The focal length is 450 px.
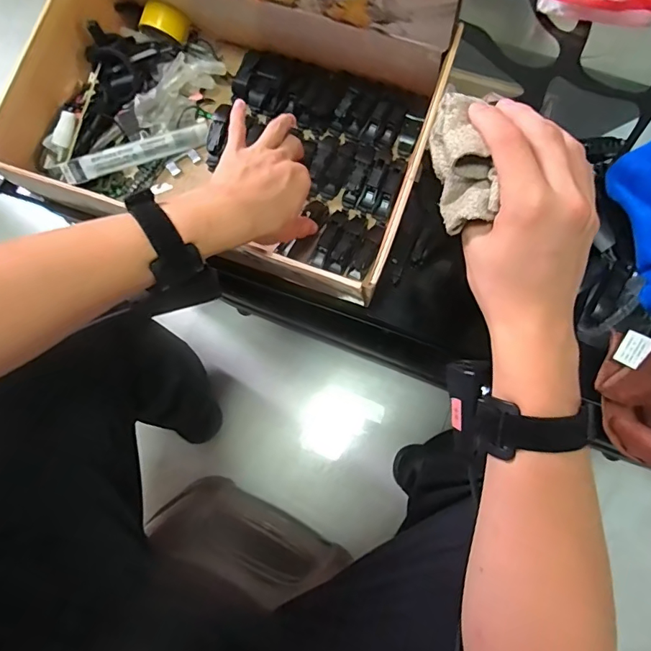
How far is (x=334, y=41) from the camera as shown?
1.815ft

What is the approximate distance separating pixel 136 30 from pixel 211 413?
59.6 cm

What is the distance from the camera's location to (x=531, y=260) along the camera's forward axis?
254mm

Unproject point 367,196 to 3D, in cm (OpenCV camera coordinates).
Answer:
(4.8, -14.7, 50.8)

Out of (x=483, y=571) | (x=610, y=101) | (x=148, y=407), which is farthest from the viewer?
(x=610, y=101)

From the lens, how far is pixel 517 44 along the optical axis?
889 millimetres

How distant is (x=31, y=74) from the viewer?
1.636ft

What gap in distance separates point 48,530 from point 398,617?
0.989 ft

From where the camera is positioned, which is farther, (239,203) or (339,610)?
(339,610)

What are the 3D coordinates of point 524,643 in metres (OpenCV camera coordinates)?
(0.116, 0.185, 0.263)

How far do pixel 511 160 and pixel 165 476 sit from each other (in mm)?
856

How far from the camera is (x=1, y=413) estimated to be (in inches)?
15.56

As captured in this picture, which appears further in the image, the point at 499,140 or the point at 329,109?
the point at 329,109

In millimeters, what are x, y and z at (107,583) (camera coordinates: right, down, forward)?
(-187, 223, 416)

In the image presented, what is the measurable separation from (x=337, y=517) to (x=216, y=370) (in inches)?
14.59

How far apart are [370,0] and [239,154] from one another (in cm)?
18.4

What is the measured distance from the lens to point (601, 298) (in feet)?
1.489

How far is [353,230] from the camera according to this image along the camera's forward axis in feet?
1.605

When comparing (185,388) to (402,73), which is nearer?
(402,73)

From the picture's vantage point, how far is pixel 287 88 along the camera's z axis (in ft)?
1.781

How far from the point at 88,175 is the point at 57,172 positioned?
3.4 cm

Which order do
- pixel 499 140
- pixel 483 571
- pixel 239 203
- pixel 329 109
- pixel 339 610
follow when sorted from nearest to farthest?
pixel 499 140 → pixel 483 571 → pixel 239 203 → pixel 339 610 → pixel 329 109

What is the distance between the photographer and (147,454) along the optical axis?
34.69 inches
